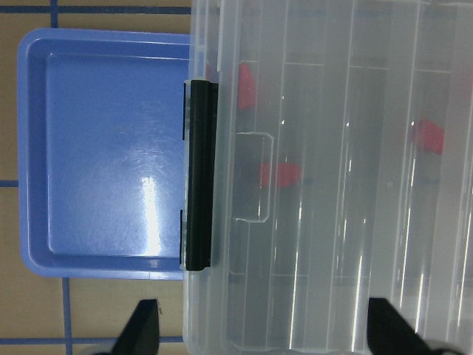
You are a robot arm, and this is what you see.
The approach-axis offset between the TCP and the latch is 16 cm.
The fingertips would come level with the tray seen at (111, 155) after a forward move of 33 cm.
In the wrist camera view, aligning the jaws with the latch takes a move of 5 cm to the left and 5 cm up.
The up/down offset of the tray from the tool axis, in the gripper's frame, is 6 cm up.
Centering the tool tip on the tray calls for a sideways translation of 19 cm to the left.
